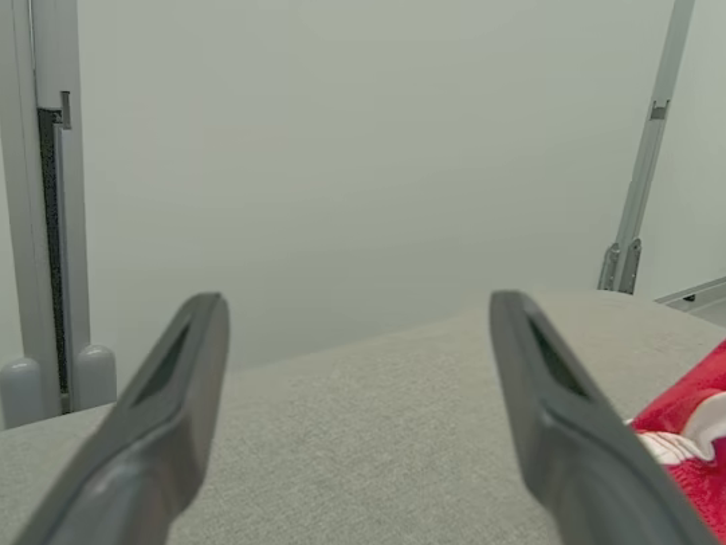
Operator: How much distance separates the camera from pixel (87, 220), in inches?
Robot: I'd say 25.3 in.
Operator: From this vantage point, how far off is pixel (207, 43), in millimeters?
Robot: Depth: 653 mm.
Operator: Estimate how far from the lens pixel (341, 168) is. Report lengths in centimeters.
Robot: I'd say 79.6 cm.
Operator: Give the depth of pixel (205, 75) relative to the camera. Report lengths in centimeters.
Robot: Estimated at 66.1 cm.
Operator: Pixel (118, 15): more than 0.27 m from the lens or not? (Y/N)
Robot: Y
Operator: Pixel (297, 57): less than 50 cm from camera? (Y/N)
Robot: N
